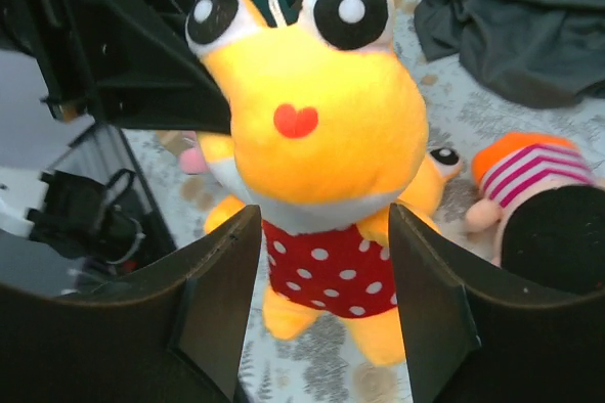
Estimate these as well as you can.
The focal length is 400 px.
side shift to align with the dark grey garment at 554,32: 24.6 centimeters right
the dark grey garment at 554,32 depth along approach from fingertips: 30.7 centimeters
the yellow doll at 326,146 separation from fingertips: 2.5 centimeters
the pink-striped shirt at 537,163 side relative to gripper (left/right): Right
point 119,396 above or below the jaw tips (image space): Below
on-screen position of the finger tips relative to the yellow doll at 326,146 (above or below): Below
